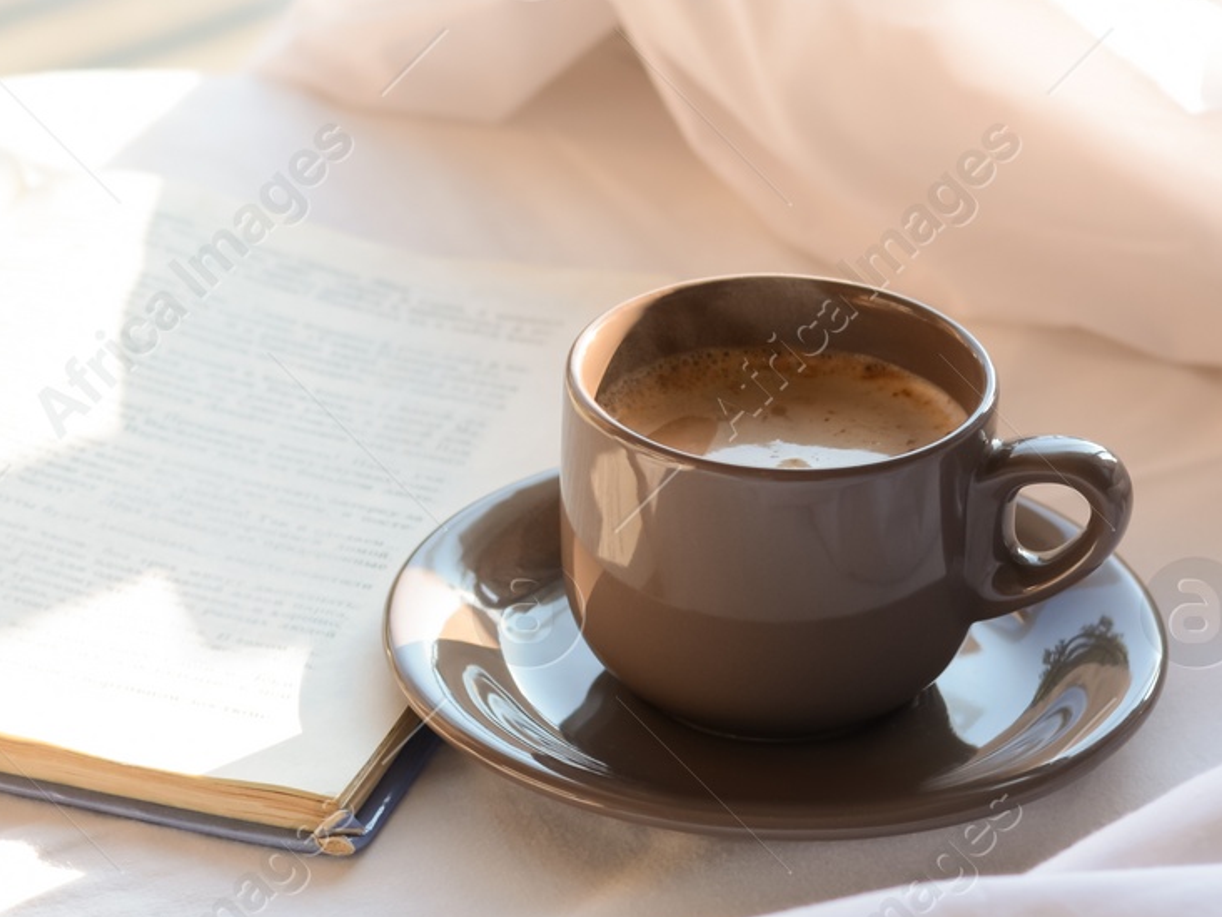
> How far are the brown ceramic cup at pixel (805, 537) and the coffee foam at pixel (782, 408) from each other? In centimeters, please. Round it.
approx. 4 centimetres
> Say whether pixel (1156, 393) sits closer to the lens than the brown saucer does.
no
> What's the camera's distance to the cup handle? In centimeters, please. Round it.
approx. 57 centimetres
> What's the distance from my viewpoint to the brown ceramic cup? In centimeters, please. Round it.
approx. 55 centimetres
